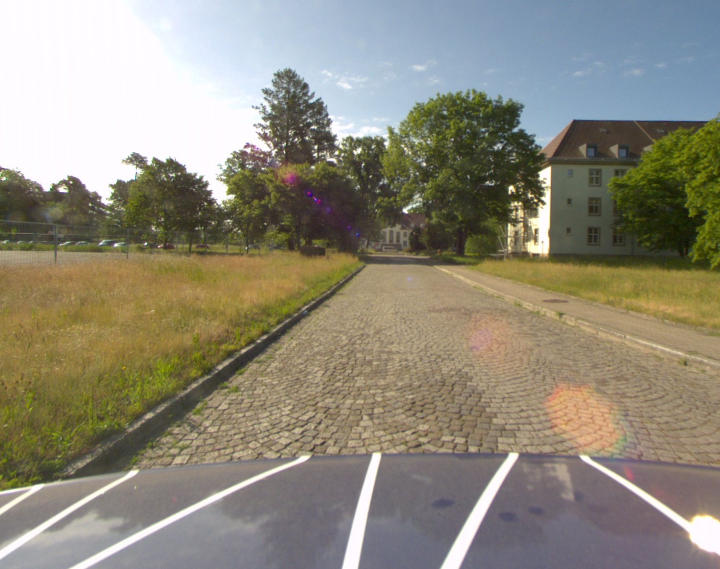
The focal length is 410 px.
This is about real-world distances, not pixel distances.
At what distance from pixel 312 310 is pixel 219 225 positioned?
39374 millimetres

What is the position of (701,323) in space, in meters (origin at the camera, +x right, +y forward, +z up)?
(6.96, 8.01, -0.79)

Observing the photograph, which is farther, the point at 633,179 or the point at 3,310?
the point at 633,179

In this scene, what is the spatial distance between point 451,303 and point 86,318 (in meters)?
8.89

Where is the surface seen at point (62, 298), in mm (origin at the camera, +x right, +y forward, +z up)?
(-5525, 7857, -232)

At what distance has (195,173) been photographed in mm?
48531

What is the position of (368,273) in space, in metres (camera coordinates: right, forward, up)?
(0.62, 25.82, 0.80)

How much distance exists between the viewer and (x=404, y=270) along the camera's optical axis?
26.6 m

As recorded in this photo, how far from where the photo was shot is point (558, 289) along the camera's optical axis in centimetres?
1410

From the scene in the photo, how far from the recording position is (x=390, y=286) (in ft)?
56.3

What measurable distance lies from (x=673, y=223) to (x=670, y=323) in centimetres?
3388

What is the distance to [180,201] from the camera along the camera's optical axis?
47.6 m

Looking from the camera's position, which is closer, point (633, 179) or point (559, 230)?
point (633, 179)

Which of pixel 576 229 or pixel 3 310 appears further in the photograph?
pixel 576 229

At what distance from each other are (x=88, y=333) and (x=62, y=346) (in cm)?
94

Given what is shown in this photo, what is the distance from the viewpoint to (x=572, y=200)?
4633cm

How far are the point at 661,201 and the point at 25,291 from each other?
5082 cm

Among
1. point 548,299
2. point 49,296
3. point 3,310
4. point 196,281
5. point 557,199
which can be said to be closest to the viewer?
point 3,310

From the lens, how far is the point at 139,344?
573cm

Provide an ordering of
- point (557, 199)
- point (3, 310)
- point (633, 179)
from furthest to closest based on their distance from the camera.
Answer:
point (557, 199) → point (633, 179) → point (3, 310)

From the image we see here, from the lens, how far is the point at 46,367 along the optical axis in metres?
4.26

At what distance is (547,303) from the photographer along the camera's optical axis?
1193 centimetres

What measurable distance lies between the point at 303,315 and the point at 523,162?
36039 millimetres
